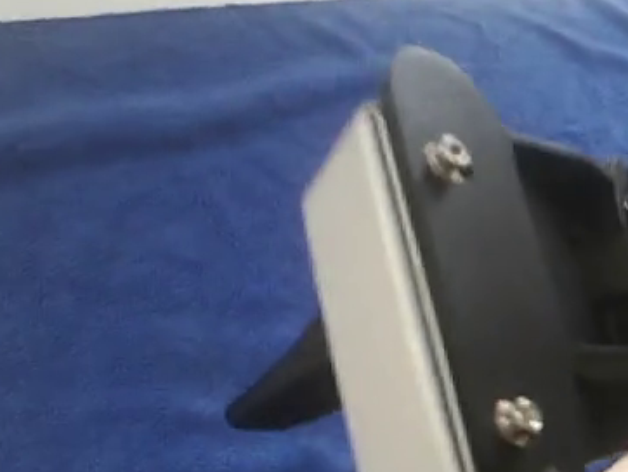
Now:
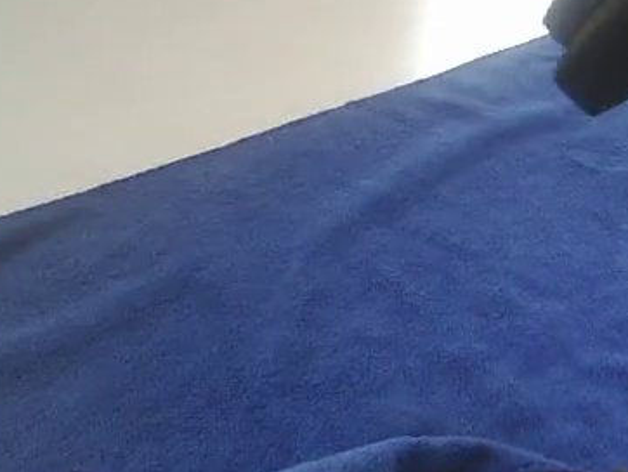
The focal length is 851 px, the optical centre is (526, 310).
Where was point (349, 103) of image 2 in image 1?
[225, 11]
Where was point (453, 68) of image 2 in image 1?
[343, 2]
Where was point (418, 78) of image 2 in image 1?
[305, 2]
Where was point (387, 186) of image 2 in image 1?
[238, 113]
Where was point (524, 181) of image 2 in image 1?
hidden
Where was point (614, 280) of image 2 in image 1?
hidden
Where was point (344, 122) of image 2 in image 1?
[213, 31]
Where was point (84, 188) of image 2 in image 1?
out of view
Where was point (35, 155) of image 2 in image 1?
out of view
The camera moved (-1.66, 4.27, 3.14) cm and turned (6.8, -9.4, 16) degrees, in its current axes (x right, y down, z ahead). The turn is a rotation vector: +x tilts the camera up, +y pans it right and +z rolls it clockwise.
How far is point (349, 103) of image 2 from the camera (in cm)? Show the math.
Same point in image 1: (225, 11)
Lens distortion: small
Corrected for the turn = (225, 11) rotated by (-6.8, 9.4, -16) degrees = (328, 199)
Parallax in y = 199 - 103 = 96 px
Pixels from centre = 199 - 310 = -111 px
Depth = (focal length × move down - pixels from centre × move ahead) / parallax = (851 × 4.27 - (-111) × 3.14) / 96 = (3633.77 - (-348.54)) / 96 = 3982.31 / 96 = 41.5 cm
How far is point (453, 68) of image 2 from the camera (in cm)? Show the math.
Same point in image 1: (343, 2)
Lens distortion: small
Corrected for the turn = (343, 2) rotated by (-6.8, 9.4, -16) degrees = (428, 157)
Parallax in y = 157 - 68 = 89 px
Pixels from centre = 157 - 310 = -153 px
Depth = (focal length × move down - pixels from centre × move ahead) / parallax = (851 × 4.27 - (-153) × 3.14) / 89 = (3633.77 - (-480.42)) / 89 = 4114.19 / 89 = 46.2 cm
